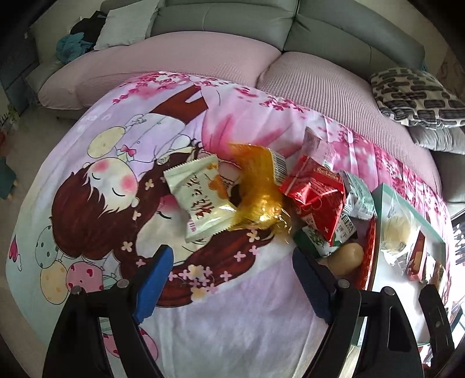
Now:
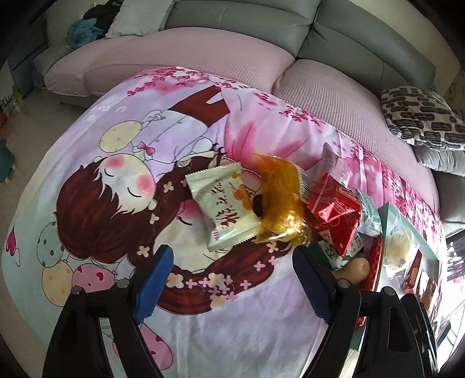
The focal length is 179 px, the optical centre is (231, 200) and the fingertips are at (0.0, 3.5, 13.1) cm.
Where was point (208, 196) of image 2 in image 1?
[184, 189]
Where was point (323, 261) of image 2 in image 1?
[312, 250]
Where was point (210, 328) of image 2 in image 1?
[192, 321]
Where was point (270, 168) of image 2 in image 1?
[244, 155]
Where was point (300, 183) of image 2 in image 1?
[275, 166]
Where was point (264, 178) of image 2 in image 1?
[241, 168]
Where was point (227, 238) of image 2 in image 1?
[204, 228]
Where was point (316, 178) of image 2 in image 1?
[296, 162]
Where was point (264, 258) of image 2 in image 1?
[245, 248]
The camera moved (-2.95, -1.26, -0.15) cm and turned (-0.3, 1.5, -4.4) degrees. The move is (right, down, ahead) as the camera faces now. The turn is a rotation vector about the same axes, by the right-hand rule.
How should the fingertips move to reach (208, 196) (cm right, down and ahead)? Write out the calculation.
Same point in image 1: (184, 189)
Lens distortion: small
With the camera's turn undone = (184, 189) rotated by (0.3, -1.5, 4.4) degrees = (180, 184)
Shift in x = 180 − 208 = -28 px
Pixels from centre = 180 − 231 = -51 px
Depth = (focal length × move right − pixels from centre × move ahead) / shift = (179 × (-2.95) − (-51) × (-0.15)) / (-28) = (-528.05 − 7.65) / (-28) = -535.7 / (-28) = 19.1 cm
Right of the camera = (x − centre x) × depth / focal length = (208 − 231) × 19.1 / 179 = -2.5 cm
Down from the camera = (y − centre y) × depth / focal length = (196 − 200) × 19.1 / 179 = -0.4 cm
From the fingertips = (right, down, depth) − fingertips = (-2.5, -0.4, 19.1) − (0.0, 3.5, 13.1) = (-2.5, -3.9, 6.0) cm
Between the fingers? no
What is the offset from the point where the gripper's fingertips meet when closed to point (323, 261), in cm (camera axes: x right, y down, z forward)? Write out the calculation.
Same point in image 1: (312, 250)
Lens distortion: too large to triangulate
Estimated depth ≈ 17.1 cm
Right of the camera ≈ 10.2 cm
Down from the camera ≈ 6.8 cm
From the fingertips = (right, down, depth) − fingertips = (10.2, 6.8, 17.1) − (0.0, 3.5, 13.1) = (10.2, 3.3, 4.0) cm
Between the fingers? no
